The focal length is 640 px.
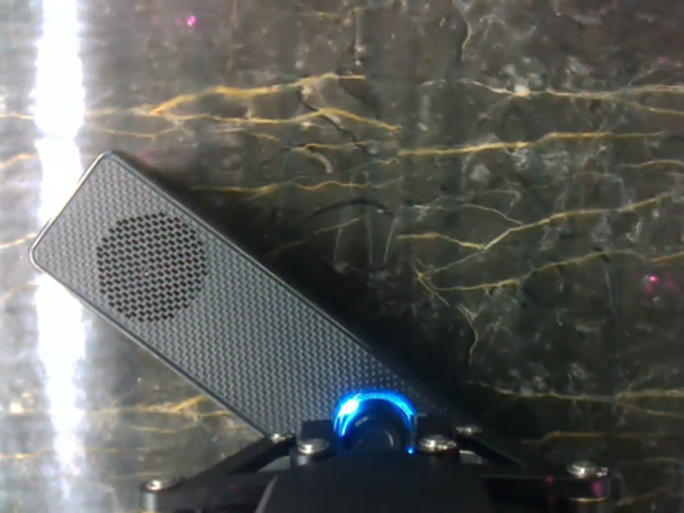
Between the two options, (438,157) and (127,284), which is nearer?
(127,284)

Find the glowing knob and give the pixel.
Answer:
(375, 425)

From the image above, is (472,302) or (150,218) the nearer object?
(150,218)

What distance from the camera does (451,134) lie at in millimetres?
306

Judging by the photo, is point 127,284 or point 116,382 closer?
point 127,284

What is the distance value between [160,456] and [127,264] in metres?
0.12

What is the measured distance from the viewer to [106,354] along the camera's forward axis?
325mm

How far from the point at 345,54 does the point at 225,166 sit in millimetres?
78

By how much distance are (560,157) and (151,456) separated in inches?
9.80

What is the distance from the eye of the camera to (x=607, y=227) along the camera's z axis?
0.31 meters

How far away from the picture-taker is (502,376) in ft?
1.04

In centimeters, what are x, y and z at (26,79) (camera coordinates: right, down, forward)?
(-14.7, -8.3, 31.3)

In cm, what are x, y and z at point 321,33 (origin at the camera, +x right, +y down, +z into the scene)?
(-1.0, -10.5, 30.4)

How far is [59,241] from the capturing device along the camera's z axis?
261mm

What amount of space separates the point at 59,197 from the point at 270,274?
4.92 inches

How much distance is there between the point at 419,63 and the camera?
30.3 cm

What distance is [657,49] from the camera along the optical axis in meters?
0.30

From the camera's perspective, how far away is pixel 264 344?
0.26 m
